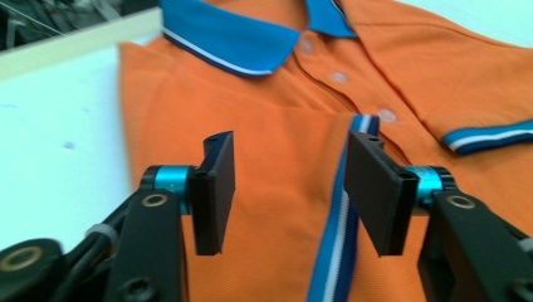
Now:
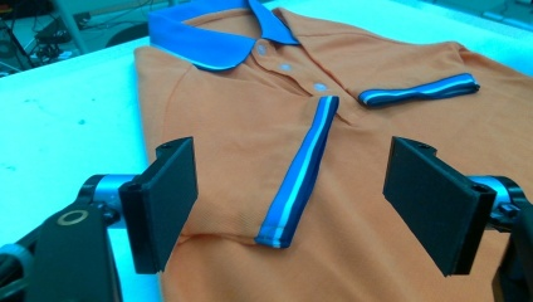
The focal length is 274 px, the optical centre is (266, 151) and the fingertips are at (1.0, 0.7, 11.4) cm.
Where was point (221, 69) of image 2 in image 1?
[255, 75]
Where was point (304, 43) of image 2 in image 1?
[364, 36]
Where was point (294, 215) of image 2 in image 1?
out of view
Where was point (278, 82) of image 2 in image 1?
[328, 100]
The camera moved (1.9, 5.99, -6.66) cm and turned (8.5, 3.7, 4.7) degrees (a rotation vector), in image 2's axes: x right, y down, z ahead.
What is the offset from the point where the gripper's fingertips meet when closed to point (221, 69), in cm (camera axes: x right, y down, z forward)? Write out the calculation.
Same point in image 1: (255, 75)
Lens distortion: small
With the camera's turn undone = (255, 75) rotated by (-8.5, -3.7, -4.7) degrees = (233, 119)
Shift in y = 119 - 69 = 50 px
Pixels from centre = 119 - 151 = -32 px
Depth = (focal length * move down - pixels from centre * move ahead) / shift = (274 * 5.99 - (-32) * (-6.66)) / 50 = (1641.26 - 213.12) / 50 = 1428.14 / 50 = 28.6 cm
Right of the camera = (x - centre x) * depth / focal length = (221 - 266) * 28.6 / 274 = -4.7 cm
Down from the camera = (y - centre y) * depth / focal length = (69 - 151) * 28.6 / 274 = -8.6 cm
From the fingertips = (right, down, depth) - fingertips = (-4.7, -8.6, 28.6) - (1.0, 0.7, 11.4) = (-5.7, -9.3, 17.2) cm
Between the fingers? no
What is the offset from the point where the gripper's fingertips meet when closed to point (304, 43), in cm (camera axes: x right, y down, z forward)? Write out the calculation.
Same point in image 1: (364, 36)
Lens distortion: small
With the camera's turn undone = (364, 36) rotated by (-8.5, -3.7, -4.7) degrees = (333, 77)
Shift in y = 77 - 43 = 34 px
Pixels from centre = 77 - 151 = -74 px
Depth = (focal length * move down - pixels from centre * move ahead) / shift = (274 * 5.99 - (-74) * (-6.66)) / 34 = (1641.26 - 492.84) / 34 = 1148.42 / 34 = 33.8 cm
Right of the camera = (x - centre x) * depth / focal length = (304 - 266) * 33.8 / 274 = 4.7 cm
Down from the camera = (y - centre y) * depth / focal length = (43 - 151) * 33.8 / 274 = -13.3 cm
From the fingertips = (right, down, depth) - fingertips = (4.7, -13.3, 33.8) - (1.0, 0.7, 11.4) = (3.7, -14.0, 22.4) cm
Between the fingers? no
